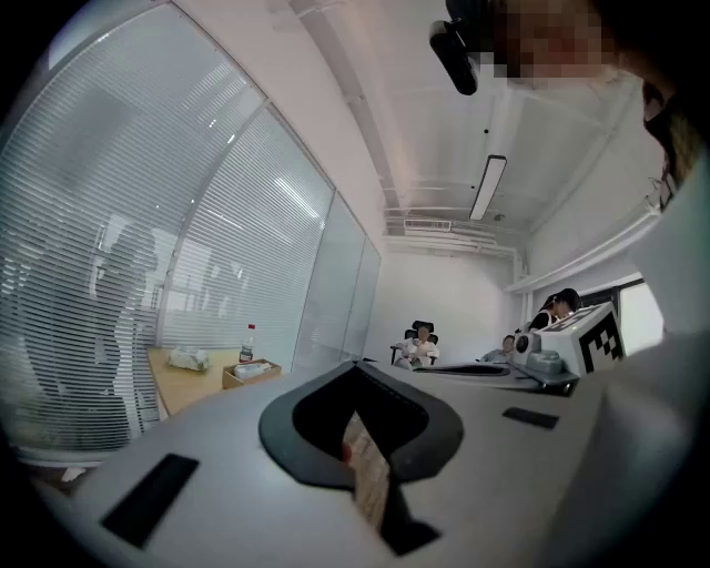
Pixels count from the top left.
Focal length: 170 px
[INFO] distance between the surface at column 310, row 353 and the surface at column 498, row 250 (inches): 144
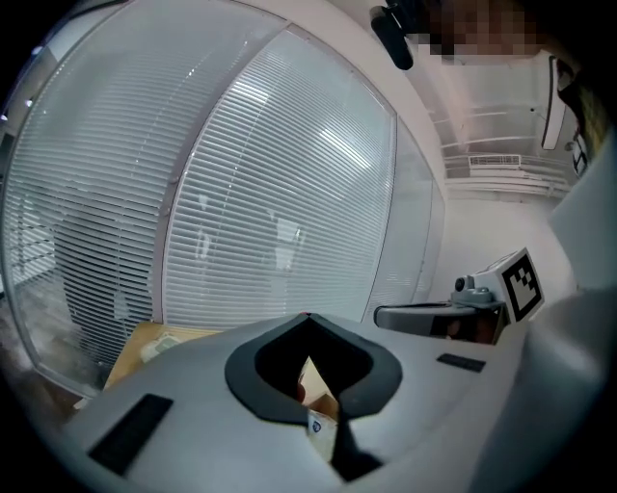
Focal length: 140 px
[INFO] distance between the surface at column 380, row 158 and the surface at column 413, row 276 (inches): 48
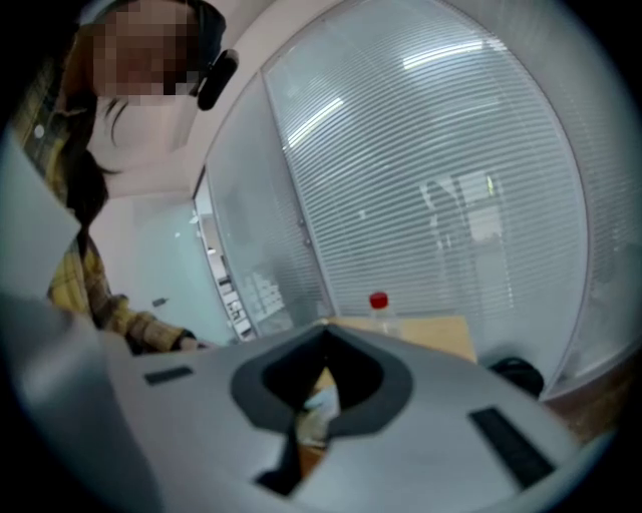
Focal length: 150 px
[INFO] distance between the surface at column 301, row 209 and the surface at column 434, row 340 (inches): 28
